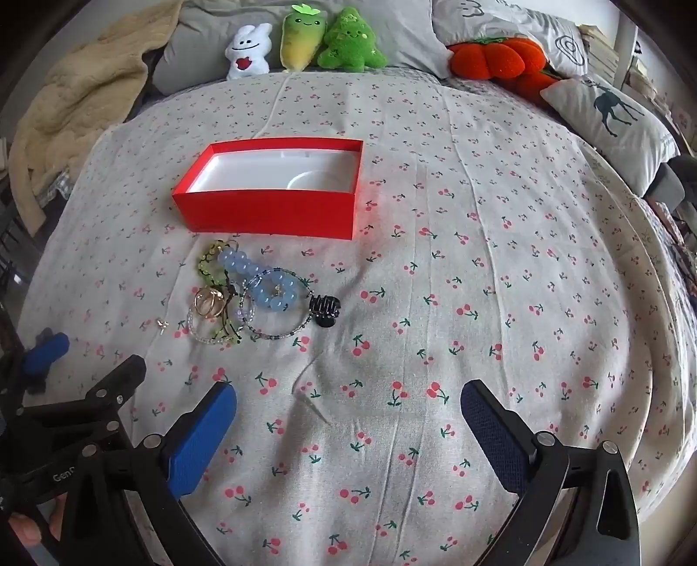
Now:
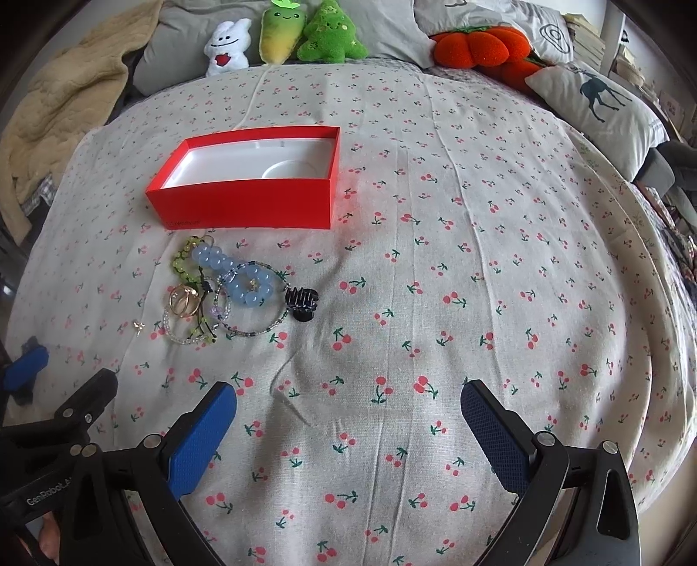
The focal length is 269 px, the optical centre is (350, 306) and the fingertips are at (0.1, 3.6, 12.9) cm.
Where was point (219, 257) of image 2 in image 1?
[244, 262]
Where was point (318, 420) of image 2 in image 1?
[338, 419]
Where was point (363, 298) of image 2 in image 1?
[382, 307]
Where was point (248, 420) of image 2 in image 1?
[270, 418]
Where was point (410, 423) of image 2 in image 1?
[422, 425]
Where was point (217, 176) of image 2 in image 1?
[242, 183]
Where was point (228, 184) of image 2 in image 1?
[254, 192]
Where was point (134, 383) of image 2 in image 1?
[156, 379]
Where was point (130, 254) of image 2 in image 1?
[154, 254]
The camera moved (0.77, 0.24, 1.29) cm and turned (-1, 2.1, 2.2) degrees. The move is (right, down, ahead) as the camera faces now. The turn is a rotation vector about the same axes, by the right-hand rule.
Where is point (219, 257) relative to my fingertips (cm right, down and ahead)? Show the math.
In image 1: (244, 262)
Lens distortion: too large to triangulate
Depth ≈ 20.3 cm
Right of the camera ≈ -10.9 cm
Down from the camera ≈ -4.1 cm
From the fingertips = (right, down, depth) - fingertips = (-10.9, -4.1, 20.3) - (0.1, 3.6, 12.9) = (-11.0, -7.7, 7.4) cm
Is that point where the fingertips would close? no
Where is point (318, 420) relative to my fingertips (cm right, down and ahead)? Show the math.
In image 1: (338, 419)
Lens distortion: too large to triangulate
Depth ≈ 15.0 cm
Right of the camera ≈ -1.9 cm
Down from the camera ≈ 6.8 cm
From the fingertips = (right, down, depth) - fingertips = (-1.9, 6.8, 15.0) - (0.1, 3.6, 12.9) = (-2.0, 3.2, 2.1) cm
Is that point where the fingertips would close? no
